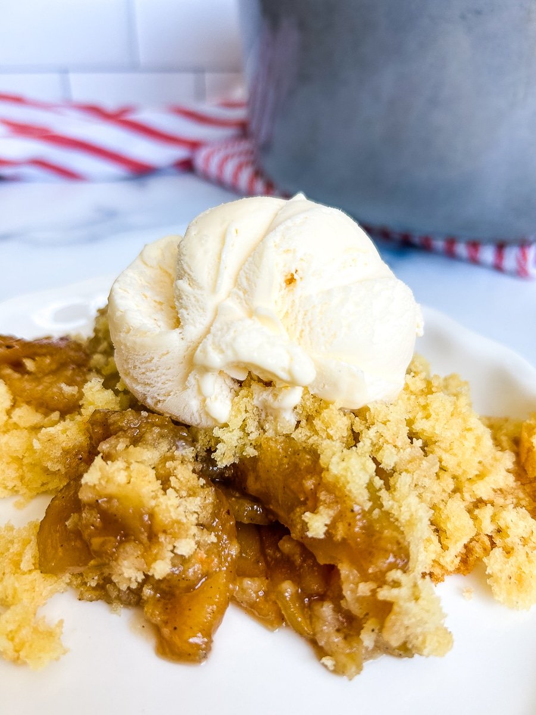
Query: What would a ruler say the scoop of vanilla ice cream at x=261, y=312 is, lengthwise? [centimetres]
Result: 6.3
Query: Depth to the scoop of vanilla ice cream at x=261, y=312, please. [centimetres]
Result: 16.9
